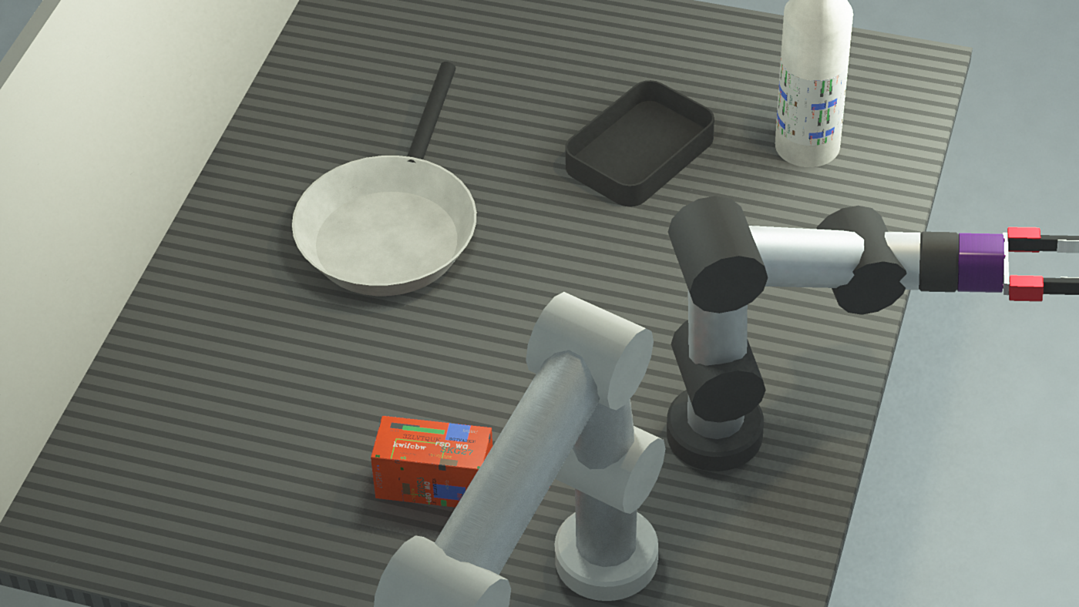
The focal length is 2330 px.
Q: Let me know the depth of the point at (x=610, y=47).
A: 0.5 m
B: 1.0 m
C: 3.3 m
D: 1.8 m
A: C
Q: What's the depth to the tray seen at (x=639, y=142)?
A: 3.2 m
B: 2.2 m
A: A
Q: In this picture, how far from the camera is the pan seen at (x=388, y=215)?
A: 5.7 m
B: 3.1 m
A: B
